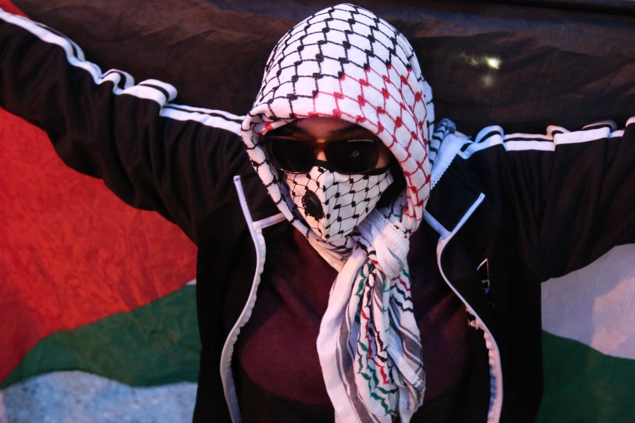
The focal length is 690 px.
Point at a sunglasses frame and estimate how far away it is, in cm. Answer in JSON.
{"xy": [325, 150], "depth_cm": 77.8}
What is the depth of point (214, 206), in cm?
94.1
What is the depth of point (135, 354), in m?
1.184
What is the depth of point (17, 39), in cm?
95.6
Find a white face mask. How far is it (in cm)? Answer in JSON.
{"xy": [336, 199], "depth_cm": 80.0}
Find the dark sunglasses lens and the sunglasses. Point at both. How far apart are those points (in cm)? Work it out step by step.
Dark sunglasses lens: at (353, 155), depth ≈ 77.7 cm
Sunglasses: at (333, 152), depth ≈ 77.7 cm
Gap across the image ≈ 2.2 cm
Depth gap = 77.7 − 77.7 = 0.0 cm
Straight-line distance = √(gap across the image² + depth gap²) = √(2.2² + 0.0²) = 2.2 cm
